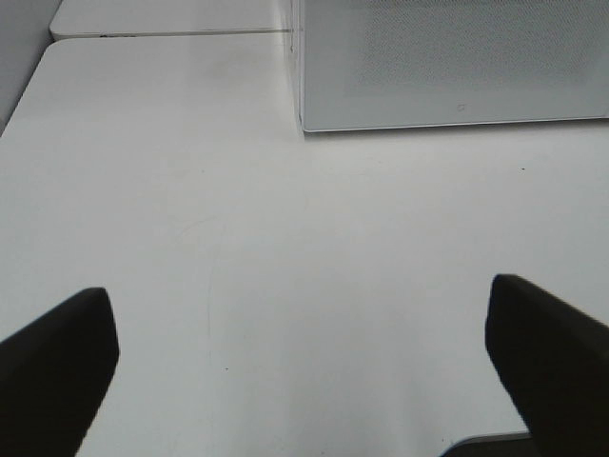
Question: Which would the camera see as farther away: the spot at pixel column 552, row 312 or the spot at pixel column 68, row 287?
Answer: Looks like the spot at pixel column 68, row 287.

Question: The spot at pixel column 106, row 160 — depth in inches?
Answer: Its depth is about 20.3 inches.

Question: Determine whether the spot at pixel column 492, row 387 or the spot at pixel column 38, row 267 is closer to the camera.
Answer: The spot at pixel column 492, row 387 is nearer.

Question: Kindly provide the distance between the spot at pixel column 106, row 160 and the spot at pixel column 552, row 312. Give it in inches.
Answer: roughly 19.8 inches

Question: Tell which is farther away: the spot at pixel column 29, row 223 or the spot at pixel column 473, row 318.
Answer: The spot at pixel column 29, row 223 is deeper.

